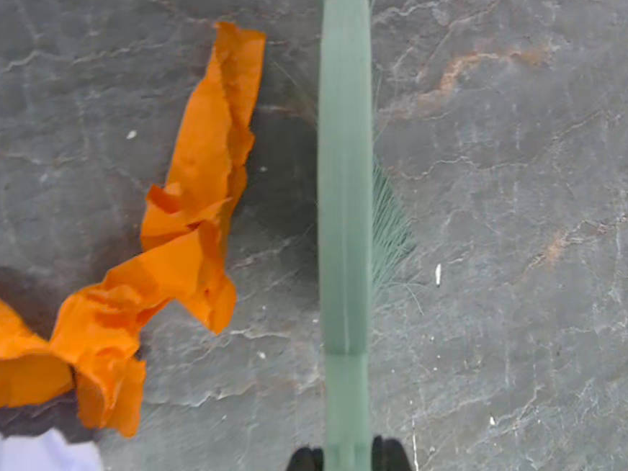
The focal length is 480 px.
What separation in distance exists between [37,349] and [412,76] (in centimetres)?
16.9

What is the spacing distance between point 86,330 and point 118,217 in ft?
0.11

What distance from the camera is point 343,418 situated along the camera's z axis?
84 mm

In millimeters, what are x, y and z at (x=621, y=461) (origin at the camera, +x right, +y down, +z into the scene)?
(197, 134, 308)

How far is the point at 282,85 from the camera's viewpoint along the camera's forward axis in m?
0.18

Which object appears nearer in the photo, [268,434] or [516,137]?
[268,434]

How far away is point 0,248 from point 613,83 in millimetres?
316

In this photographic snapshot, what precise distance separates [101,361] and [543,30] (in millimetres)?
251

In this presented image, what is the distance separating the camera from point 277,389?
19.3 centimetres

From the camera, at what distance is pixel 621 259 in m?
0.29

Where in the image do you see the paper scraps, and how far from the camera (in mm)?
(185,189), 157 mm

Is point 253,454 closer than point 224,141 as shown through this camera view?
No

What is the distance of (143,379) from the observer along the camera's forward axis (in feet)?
0.55

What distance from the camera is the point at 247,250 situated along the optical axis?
18.3 centimetres

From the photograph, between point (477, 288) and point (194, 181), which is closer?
point (194, 181)

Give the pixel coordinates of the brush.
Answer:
(343, 181)

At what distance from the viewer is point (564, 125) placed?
26.0 centimetres

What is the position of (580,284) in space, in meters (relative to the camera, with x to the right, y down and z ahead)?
(0.157, 0.026, 0.276)

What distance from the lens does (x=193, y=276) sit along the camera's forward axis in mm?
153
